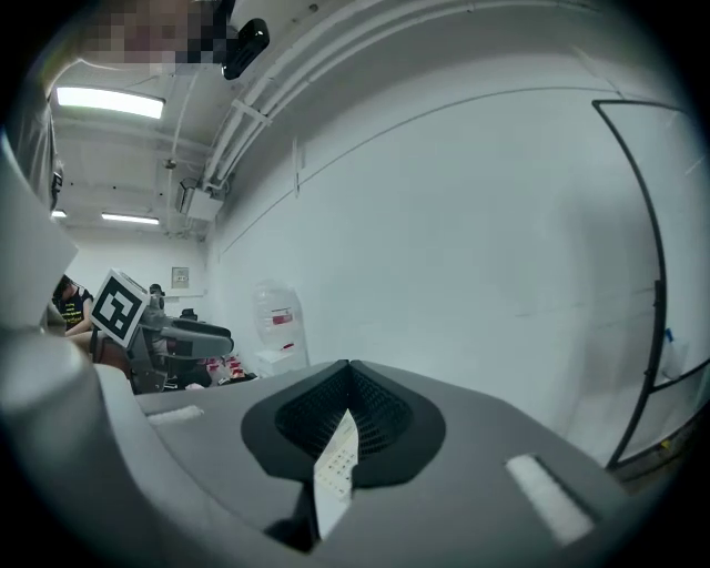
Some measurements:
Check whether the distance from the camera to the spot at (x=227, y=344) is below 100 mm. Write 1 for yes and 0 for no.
0
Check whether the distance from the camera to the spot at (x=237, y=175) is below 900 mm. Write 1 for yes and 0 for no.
0
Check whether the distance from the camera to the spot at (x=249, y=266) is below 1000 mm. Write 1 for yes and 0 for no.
0
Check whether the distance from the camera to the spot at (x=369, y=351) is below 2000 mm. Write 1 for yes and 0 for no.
1
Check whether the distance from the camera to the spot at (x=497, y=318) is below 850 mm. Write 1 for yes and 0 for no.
1
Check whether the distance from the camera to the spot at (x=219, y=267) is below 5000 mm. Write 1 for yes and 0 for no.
1
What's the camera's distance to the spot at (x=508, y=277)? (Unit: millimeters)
About 495 mm.
